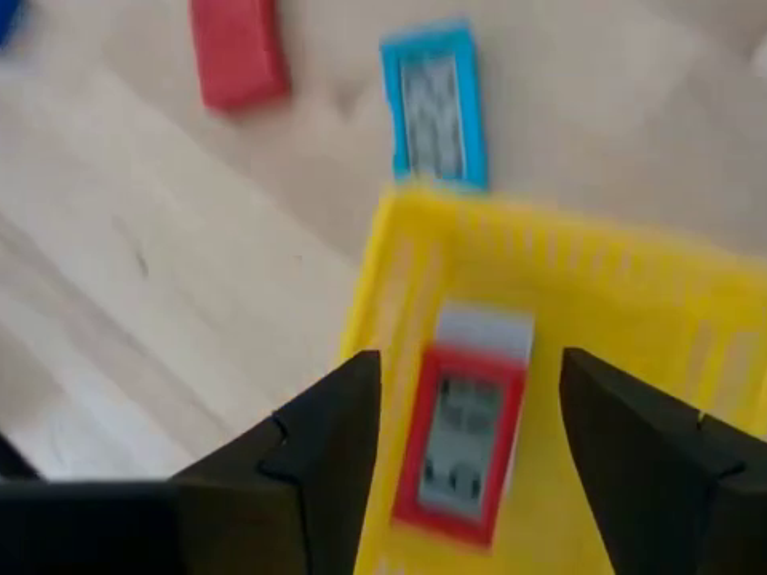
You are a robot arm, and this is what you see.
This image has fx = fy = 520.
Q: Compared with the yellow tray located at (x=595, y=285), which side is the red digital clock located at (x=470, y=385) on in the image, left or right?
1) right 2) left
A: 2
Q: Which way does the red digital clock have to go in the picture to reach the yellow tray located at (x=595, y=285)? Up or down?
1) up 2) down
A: 1
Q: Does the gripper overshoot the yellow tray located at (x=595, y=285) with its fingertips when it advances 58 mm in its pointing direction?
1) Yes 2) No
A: 2
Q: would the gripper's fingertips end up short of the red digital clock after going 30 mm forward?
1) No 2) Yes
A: 2
